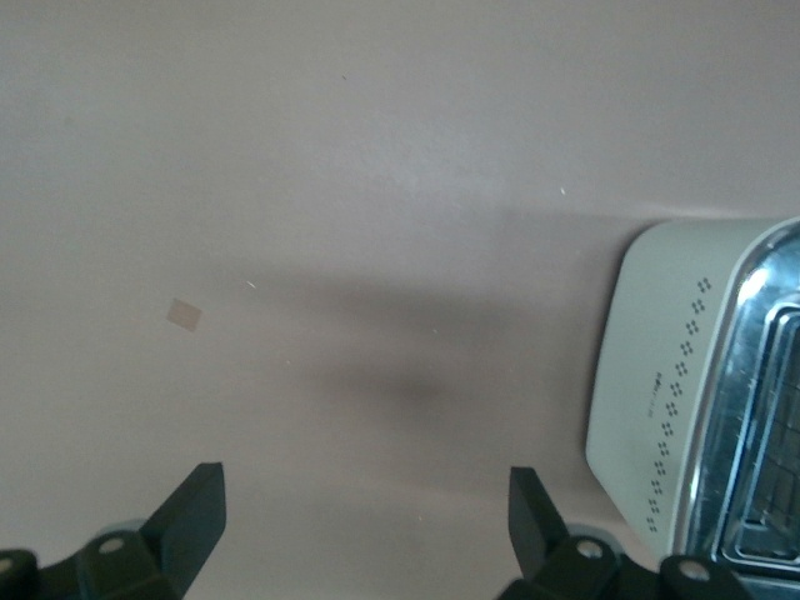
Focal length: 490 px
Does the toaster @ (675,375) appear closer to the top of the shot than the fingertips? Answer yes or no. yes
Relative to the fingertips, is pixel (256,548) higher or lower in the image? lower
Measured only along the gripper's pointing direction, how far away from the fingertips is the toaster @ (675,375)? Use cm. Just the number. 13.8
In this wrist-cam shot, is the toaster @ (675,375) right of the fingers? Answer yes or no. yes
